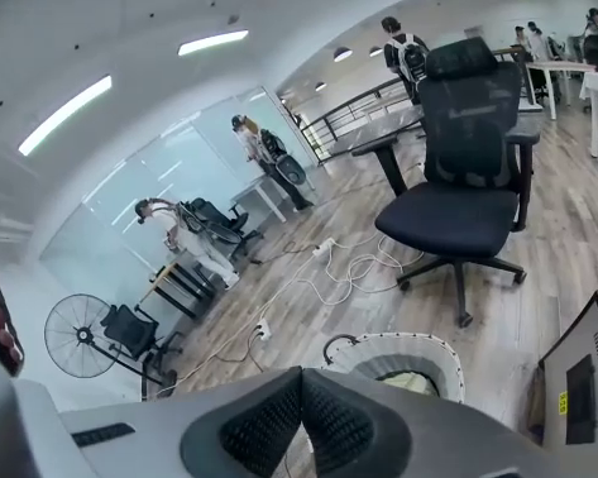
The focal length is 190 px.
For the basket at 395,345 versus the black office chair at 464,181, the deeper object is the black office chair.
As far as I can tell, the spot at 290,130 is 512 cm from the camera.
The distance from the camera to the spot at 154,182 is 310 cm.
